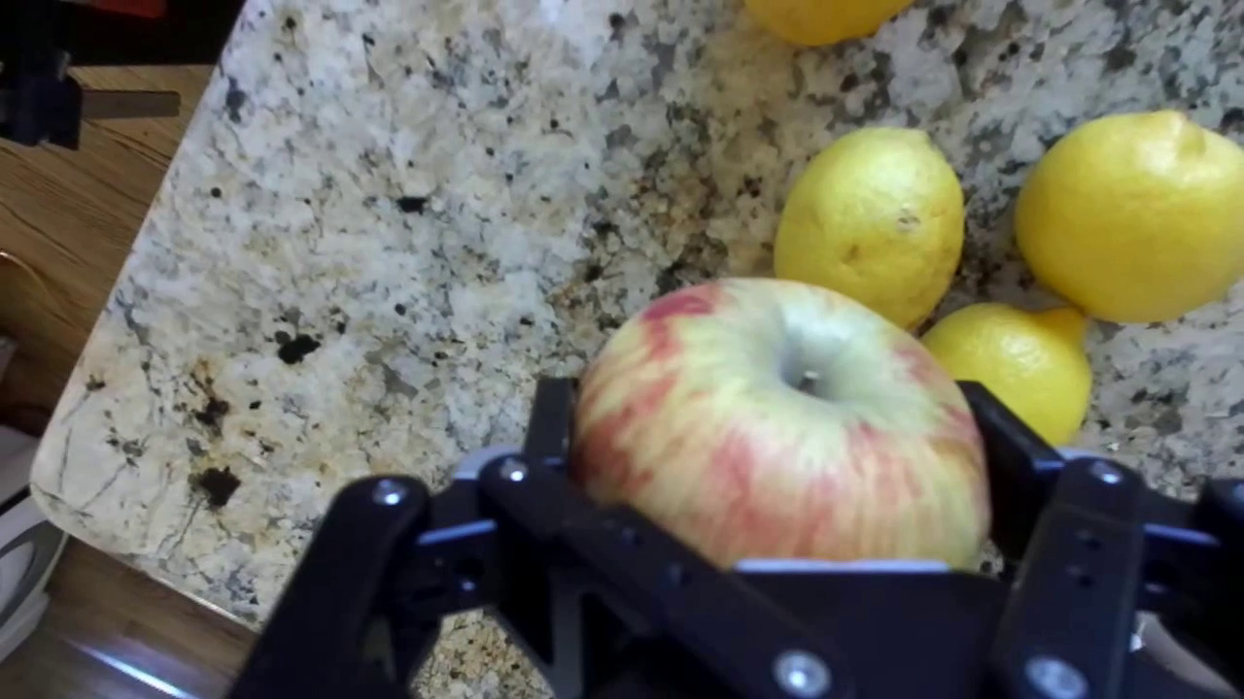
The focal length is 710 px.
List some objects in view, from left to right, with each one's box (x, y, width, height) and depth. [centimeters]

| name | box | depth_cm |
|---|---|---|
| yellow lemon | [775, 128, 189, 201] | 20.3 |
| yellow lemon | [922, 303, 169, 143] | 22.4 |
| yellow lemon | [1016, 111, 228, 211] | 20.1 |

